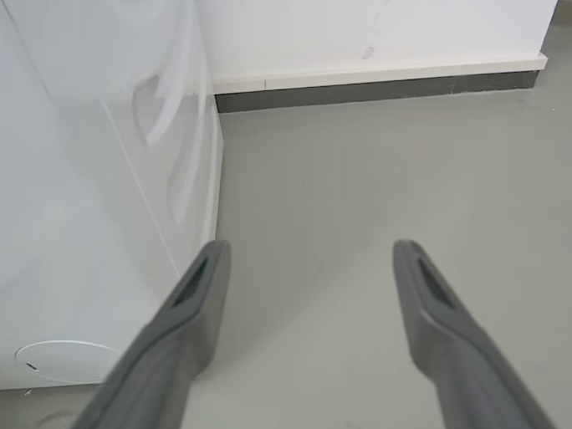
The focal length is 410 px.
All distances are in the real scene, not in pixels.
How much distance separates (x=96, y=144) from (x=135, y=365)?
0.222 metres

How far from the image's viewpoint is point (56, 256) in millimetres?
299

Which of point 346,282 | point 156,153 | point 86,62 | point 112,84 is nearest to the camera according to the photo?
point 86,62

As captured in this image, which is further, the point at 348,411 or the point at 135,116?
the point at 348,411

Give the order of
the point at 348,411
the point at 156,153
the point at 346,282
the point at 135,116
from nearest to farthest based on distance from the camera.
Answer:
the point at 135,116 < the point at 156,153 < the point at 348,411 < the point at 346,282

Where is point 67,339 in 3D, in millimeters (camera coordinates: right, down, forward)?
(-205, 117, 388)

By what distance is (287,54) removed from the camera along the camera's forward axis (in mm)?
813

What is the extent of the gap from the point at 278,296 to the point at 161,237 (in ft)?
0.770

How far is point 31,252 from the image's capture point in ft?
0.971

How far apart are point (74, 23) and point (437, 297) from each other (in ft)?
0.860

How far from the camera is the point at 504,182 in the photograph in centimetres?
68.5

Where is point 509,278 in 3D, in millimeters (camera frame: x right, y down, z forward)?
(309, 88, 554)

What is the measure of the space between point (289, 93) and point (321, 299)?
1.598ft

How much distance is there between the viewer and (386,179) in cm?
71.7

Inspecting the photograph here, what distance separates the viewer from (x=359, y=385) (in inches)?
18.65

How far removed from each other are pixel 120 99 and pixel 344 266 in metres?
0.386

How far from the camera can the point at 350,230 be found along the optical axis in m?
0.643

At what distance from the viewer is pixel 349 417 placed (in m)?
0.449

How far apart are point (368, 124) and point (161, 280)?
0.594 meters

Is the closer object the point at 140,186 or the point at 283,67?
the point at 140,186

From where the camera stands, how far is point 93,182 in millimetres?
257

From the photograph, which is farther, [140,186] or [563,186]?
[563,186]

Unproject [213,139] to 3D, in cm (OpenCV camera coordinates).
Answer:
(-12.4, -13.0, 72.1)
